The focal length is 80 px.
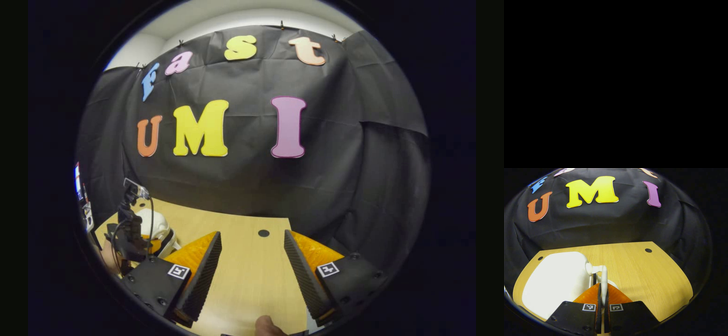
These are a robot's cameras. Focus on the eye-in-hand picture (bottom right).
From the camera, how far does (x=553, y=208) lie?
0.289 m

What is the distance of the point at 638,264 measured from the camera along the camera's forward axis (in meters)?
0.388

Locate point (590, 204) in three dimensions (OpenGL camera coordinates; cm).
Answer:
(-14.6, 33.5, -35.2)

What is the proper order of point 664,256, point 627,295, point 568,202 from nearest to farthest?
point 627,295
point 568,202
point 664,256

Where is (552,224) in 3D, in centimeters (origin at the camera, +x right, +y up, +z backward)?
(-45.1, 24.0, -35.8)

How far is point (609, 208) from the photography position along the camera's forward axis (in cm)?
38.6

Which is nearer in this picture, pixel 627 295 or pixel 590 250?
pixel 627 295

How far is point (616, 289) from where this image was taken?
11.1 centimetres

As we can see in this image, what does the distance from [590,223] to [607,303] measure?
486 mm

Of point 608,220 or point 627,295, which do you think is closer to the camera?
point 627,295

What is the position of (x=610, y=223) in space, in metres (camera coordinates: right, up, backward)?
(-0.031, 0.214, -0.459)

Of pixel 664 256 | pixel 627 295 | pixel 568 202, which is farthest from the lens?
pixel 664 256

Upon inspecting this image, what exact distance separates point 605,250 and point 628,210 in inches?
13.65

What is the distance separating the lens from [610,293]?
0.323ft

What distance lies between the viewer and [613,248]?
503 mm

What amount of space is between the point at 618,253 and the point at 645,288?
281mm

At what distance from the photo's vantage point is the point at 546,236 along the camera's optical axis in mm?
389

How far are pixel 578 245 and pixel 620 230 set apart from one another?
34.9cm

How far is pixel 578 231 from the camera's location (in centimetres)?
44.8

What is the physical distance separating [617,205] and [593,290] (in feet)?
1.624

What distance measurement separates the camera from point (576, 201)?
0.313m

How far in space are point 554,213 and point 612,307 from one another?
626 millimetres
